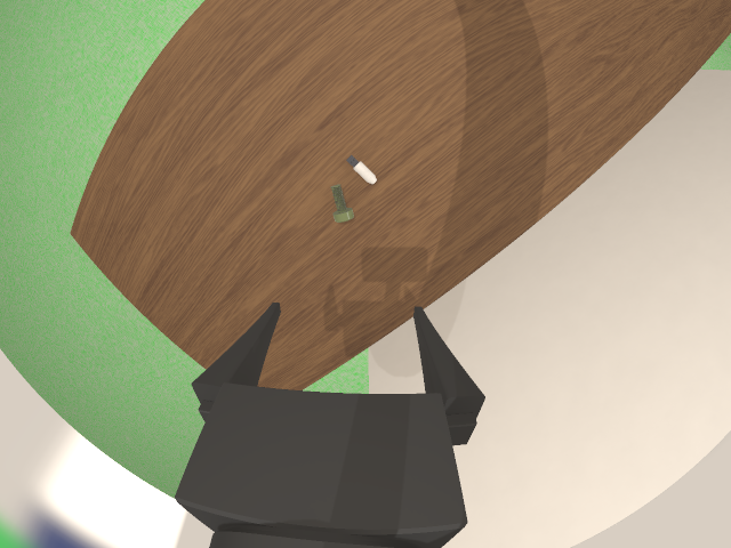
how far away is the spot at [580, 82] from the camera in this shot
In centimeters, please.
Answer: around 26.3cm
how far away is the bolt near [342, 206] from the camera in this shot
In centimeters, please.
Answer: around 32.8cm
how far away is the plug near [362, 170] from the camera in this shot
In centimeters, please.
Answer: around 31.4cm
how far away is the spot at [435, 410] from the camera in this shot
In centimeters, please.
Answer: around 7.9cm
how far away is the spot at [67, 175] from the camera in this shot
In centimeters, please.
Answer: around 95.3cm
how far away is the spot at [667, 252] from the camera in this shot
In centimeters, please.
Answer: around 41.4cm
